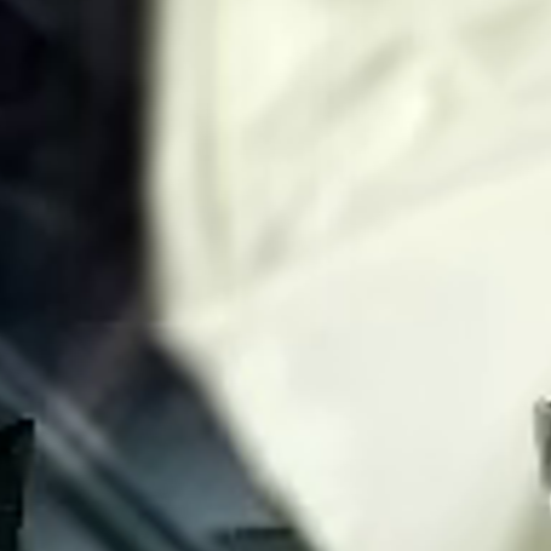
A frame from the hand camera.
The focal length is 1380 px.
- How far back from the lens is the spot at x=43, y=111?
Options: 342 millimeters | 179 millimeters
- 179 millimeters
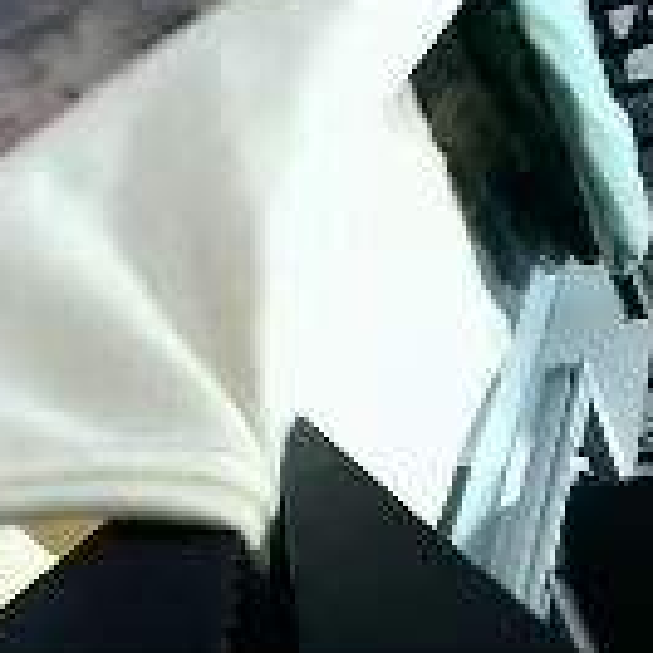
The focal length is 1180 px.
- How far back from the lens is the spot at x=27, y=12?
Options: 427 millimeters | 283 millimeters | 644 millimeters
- 427 millimeters
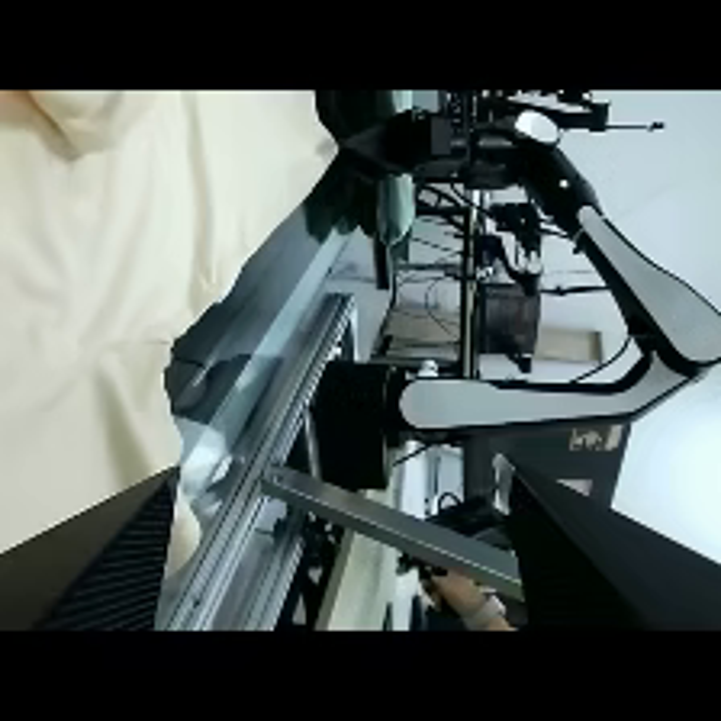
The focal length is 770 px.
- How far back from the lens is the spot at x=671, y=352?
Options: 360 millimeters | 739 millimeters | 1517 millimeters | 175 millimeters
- 739 millimeters
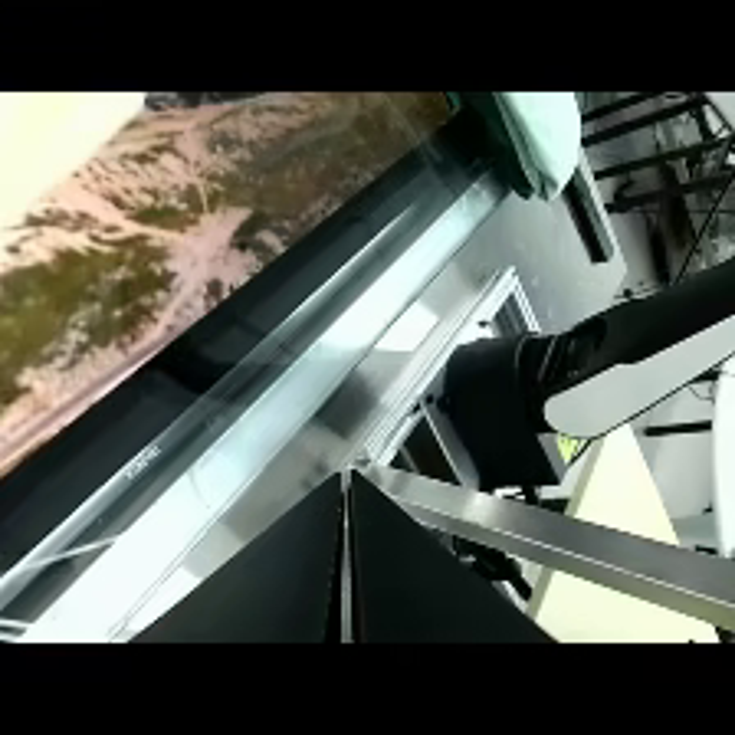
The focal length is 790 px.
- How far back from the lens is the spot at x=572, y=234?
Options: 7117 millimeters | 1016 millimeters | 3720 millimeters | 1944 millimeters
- 1016 millimeters
